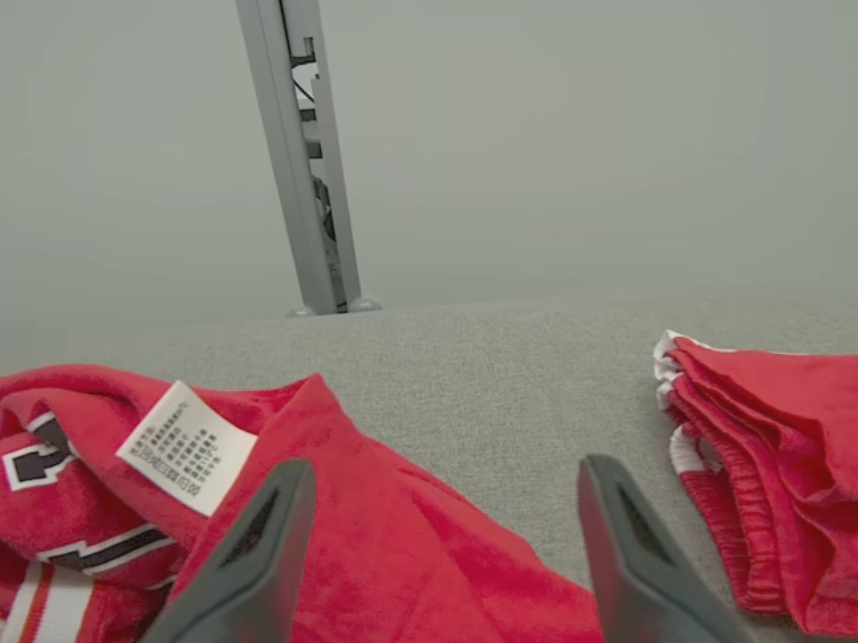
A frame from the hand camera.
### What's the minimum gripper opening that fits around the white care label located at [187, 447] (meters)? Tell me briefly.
About 0.028 m across.

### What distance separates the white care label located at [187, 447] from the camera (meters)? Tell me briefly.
About 0.175 m.

